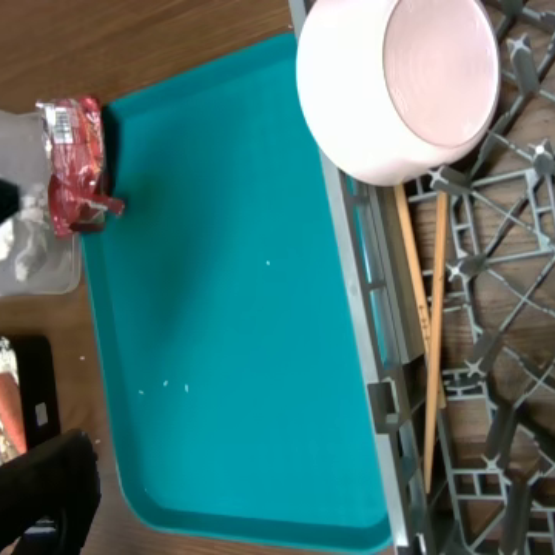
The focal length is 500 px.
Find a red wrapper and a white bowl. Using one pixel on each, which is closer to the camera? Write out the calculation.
Red wrapper: pixel (82, 201), depth ≈ 46.8 cm
White bowl: pixel (396, 56), depth ≈ 23.6 cm
Compare the depths: 23.6 < 46.8
Closer: white bowl
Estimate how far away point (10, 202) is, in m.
0.287
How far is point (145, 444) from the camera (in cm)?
49.9
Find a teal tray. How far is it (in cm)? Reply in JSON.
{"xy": [242, 438], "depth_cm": 44.5}
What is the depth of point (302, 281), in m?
0.406
